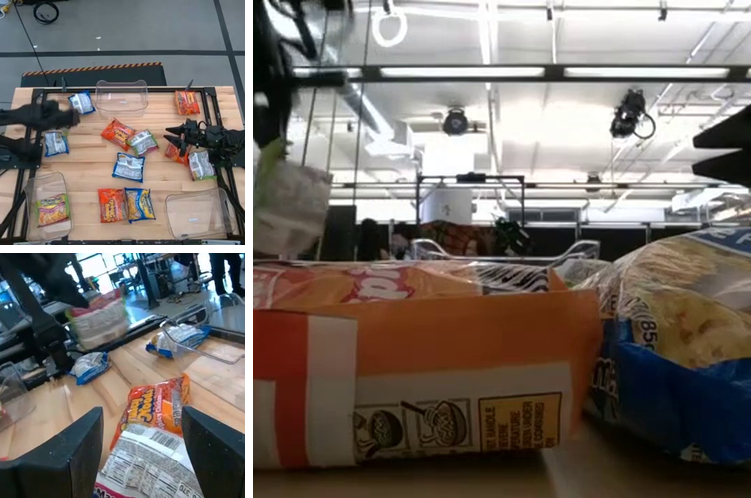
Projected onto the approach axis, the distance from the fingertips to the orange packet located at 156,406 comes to 18 centimeters.
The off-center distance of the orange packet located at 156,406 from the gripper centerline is 3 centimeters to the right.
